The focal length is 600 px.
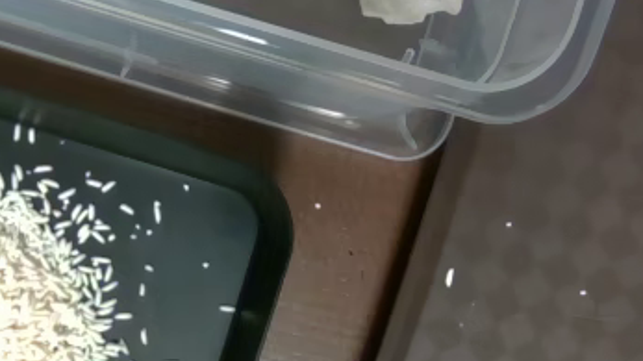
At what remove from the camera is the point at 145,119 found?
0.738 ft

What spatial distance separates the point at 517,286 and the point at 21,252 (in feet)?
0.627

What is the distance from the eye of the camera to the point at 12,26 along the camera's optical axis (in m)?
0.217

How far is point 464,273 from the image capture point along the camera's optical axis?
0.237 metres

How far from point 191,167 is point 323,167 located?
0.050m

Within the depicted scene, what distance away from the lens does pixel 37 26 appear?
0.715 ft

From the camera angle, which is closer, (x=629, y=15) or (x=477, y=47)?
(x=477, y=47)

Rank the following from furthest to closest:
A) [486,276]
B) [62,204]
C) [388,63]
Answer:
[486,276], [62,204], [388,63]

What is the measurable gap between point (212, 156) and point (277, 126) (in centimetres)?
2.7

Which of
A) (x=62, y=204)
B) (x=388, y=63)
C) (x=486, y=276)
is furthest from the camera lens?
(x=486, y=276)

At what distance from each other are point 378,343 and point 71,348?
0.391 ft

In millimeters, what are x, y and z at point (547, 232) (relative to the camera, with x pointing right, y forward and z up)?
(86, 242, -21)

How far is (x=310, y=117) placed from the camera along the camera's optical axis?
23.2 centimetres

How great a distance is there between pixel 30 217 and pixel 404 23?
0.153m

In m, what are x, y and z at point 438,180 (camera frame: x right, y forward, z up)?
(0.043, 0.236, 0.000)

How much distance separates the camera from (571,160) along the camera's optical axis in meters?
0.244

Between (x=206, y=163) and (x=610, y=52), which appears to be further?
(x=610, y=52)

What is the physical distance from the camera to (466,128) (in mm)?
238

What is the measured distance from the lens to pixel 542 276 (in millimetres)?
241

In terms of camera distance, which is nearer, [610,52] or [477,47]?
[477,47]

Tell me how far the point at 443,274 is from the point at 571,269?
5.0 centimetres

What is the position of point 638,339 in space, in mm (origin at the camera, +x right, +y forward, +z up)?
(123, 245, -63)

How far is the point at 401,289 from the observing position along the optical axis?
234mm
